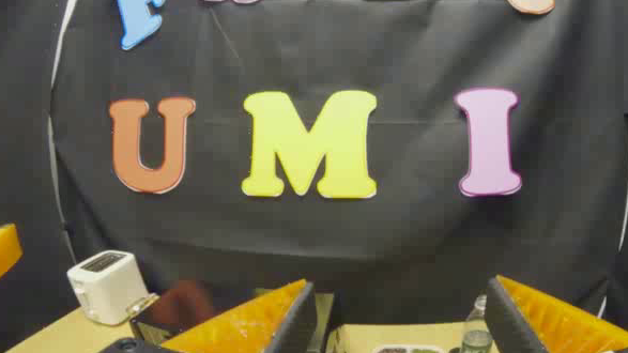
In this picture, how far from the camera is point (529,234)?
A) 174.8 cm
B) 270.6 cm
C) 112.9 cm
D) 72.9 cm
Answer:
D
In this picture, how far from the camera is point (207,334)?
A) 10.5 cm
B) 5.0 cm
C) 2.4 cm
Answer:
A
In this picture, how far from the camera is the small bottle at pixel (476,341)?
A) 49.5 cm
B) 95.5 cm
Answer:
A
In this picture, how far from the camera is point (564,256)?
A) 117.5 cm
B) 69.9 cm
Answer:
B
In this picture, how far from the camera is point (248,223)?
A) 232.1 cm
B) 145.7 cm
C) 91.4 cm
Answer:
C
